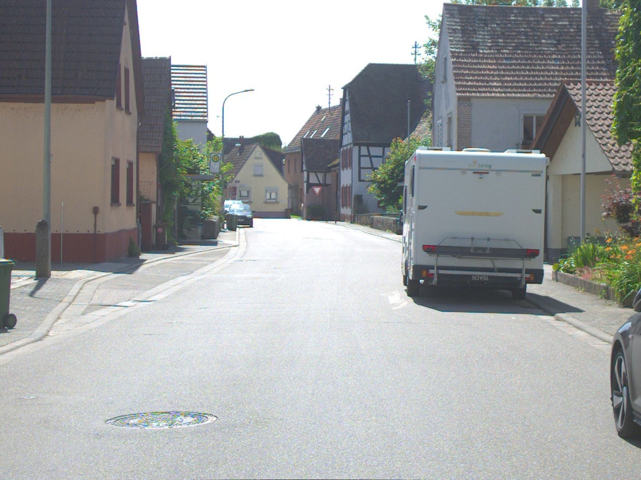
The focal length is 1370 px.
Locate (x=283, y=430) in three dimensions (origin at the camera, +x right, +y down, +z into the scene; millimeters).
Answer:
(-263, 1332, 9648)

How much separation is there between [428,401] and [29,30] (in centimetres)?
2898

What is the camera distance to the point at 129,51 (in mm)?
37839

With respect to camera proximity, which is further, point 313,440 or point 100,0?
point 100,0

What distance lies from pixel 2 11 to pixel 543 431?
31.4 meters

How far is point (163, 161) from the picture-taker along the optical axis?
48.4 metres

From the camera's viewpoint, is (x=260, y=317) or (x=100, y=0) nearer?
(x=260, y=317)

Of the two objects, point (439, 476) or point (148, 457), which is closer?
point (439, 476)

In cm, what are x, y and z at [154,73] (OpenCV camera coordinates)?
(-519, -519, 4284)

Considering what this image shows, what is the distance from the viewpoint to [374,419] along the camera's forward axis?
402 inches

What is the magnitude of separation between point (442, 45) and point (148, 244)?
2646cm

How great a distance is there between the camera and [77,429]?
9.85 m

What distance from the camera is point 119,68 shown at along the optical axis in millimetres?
37454

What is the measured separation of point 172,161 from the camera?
48.6 meters

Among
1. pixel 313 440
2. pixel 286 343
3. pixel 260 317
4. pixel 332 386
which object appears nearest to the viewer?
pixel 313 440

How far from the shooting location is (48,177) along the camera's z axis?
36.9m

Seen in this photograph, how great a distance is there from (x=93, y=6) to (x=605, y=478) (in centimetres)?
3271

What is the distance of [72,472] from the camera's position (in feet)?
26.6

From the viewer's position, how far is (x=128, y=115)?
1532 inches

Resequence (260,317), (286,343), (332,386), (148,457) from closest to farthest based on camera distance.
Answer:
(148,457), (332,386), (286,343), (260,317)

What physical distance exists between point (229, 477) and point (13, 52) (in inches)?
1230

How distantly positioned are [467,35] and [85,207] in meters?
23.1

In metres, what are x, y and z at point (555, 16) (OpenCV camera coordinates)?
(9.70, -9.18, 56.79)
